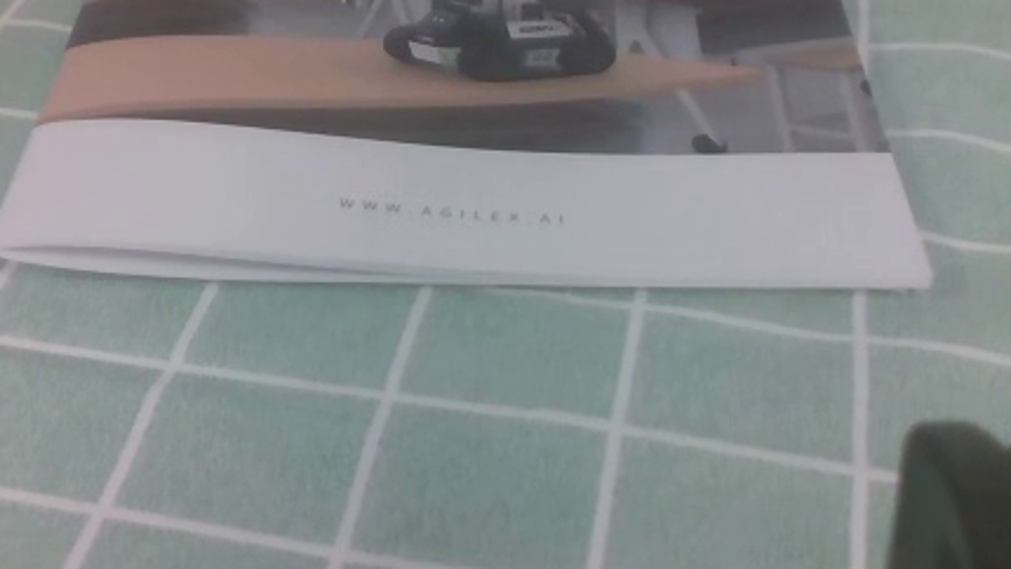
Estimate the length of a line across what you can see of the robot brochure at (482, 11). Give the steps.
Real size ~ 21.0 cm
Opposite edges: (81, 3), (848, 20)
Size in pixels = sqrt((848 - 81)**2 + (20 - 3)**2) = 767 px
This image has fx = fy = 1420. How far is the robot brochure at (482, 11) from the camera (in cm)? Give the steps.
Depth = focal length * real size / size in pixels = 1420 * 21.0 / 767 = 38.9 cm
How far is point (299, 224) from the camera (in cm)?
32.9
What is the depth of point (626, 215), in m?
0.334
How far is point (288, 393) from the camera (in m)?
0.296
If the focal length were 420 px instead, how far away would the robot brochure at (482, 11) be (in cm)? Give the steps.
Depth = focal length * real size / size in pixels = 420 * 21.0 / 767 = 11.5 cm
